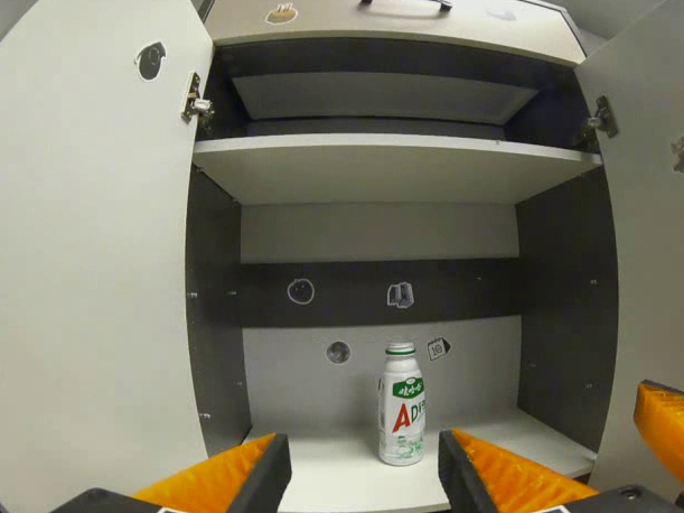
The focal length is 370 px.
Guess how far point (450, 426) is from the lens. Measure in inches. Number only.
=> 21.5
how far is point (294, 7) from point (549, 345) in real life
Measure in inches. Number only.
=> 26.2
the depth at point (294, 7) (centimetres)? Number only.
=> 34.6
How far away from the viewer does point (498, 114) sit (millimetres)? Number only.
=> 553
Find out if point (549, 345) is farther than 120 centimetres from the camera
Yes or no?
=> no
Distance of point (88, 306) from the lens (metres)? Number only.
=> 0.176
